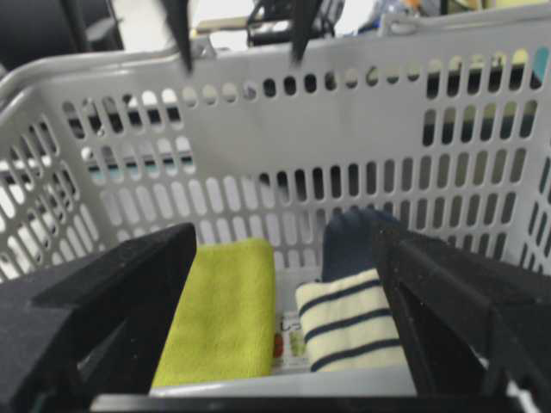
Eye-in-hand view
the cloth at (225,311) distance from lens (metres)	0.401
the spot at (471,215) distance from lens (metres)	0.525
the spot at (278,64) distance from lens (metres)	0.402
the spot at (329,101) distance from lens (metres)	0.424
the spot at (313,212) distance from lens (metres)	0.470
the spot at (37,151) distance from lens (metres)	0.402
